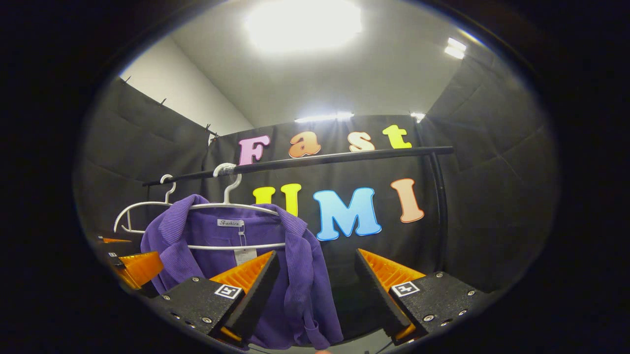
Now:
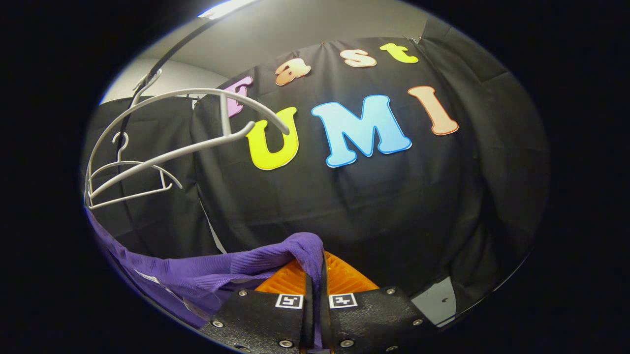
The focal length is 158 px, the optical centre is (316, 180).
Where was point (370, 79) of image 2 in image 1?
[364, 169]
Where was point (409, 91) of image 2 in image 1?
[392, 184]
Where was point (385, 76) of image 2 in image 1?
[377, 167]
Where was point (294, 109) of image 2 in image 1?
[299, 186]
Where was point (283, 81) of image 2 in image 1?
[295, 154]
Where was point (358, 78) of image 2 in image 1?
[355, 167]
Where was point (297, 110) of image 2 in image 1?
[301, 188]
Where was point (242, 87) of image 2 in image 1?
[259, 145]
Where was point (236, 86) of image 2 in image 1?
[254, 141]
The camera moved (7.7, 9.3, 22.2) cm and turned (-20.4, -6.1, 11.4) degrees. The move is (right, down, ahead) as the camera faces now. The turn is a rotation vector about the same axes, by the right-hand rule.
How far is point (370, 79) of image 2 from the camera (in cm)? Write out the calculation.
Same point in image 1: (364, 169)
Lens distortion: too large to triangulate
Depth by eye ~ 53.9 cm
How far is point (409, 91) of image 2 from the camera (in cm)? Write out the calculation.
Same point in image 1: (392, 184)
Lens distortion: too large to triangulate
Depth by eye ~ 48.0 cm
